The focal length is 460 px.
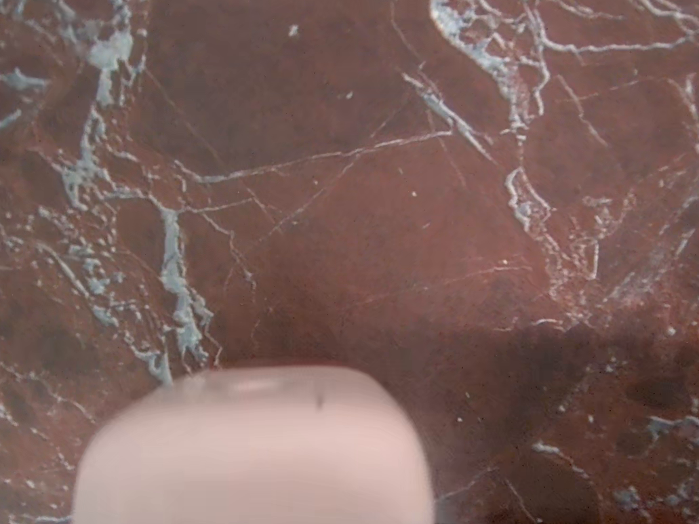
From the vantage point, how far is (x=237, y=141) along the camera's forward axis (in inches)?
5.34

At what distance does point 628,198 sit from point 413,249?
6.3cm

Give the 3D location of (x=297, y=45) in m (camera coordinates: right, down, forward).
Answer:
(-0.017, -0.060, 0.138)

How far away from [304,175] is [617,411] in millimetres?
114

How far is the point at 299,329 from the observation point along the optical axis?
0.137 metres

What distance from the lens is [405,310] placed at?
0.464ft

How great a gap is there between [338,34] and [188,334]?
95mm

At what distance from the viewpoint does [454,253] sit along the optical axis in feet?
0.471

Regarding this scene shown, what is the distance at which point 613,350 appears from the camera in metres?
0.149

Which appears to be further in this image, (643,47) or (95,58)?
(643,47)

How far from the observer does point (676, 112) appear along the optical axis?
15.2cm

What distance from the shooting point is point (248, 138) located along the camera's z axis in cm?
13.6

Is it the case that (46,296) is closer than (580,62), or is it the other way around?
(46,296)

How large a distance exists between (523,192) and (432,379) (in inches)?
2.28

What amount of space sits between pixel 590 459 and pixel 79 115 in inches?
7.17

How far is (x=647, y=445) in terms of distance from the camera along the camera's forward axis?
15.0cm

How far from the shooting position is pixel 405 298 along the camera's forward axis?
5.57 inches

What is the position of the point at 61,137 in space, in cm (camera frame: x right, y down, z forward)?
(-8.9, -3.6, 12.9)

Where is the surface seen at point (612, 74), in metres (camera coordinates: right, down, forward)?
(0.074, -0.050, 0.150)

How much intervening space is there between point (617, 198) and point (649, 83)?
0.104 ft
